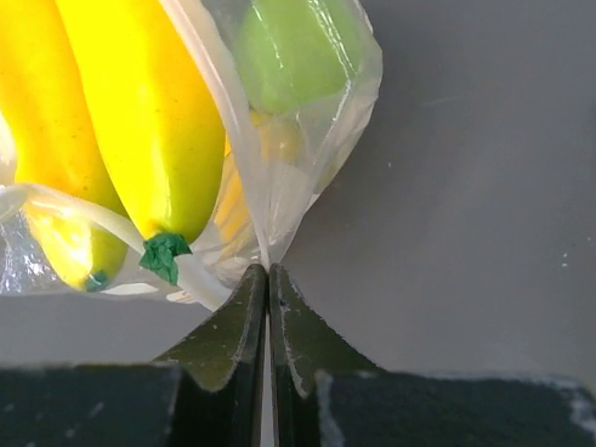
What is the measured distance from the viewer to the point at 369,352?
0.941ft

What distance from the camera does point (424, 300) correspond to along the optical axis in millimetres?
282

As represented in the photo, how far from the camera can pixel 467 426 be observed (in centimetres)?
3.2

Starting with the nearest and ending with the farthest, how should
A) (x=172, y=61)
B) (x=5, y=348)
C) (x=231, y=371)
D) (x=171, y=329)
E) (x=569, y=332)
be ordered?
(x=231, y=371)
(x=172, y=61)
(x=569, y=332)
(x=171, y=329)
(x=5, y=348)

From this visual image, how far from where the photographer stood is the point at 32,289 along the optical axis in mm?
358

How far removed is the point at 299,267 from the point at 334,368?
0.231 metres

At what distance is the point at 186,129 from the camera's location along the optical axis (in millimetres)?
138

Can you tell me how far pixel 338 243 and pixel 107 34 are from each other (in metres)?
0.197

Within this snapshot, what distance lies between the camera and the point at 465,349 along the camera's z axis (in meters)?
0.273

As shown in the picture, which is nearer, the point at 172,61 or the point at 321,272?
the point at 172,61

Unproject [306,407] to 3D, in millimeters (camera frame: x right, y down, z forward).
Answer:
(1, 16, 43)

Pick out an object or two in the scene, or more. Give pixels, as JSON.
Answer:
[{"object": "green apple", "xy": [299, 41]}]

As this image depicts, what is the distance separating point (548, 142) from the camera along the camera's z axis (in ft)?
0.896

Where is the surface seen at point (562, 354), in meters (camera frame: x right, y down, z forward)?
(0.141, 0.070, 0.259)

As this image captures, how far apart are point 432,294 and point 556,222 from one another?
0.078m

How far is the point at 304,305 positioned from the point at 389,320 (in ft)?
0.625

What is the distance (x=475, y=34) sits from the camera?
29.2 centimetres

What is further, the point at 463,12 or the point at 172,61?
the point at 463,12
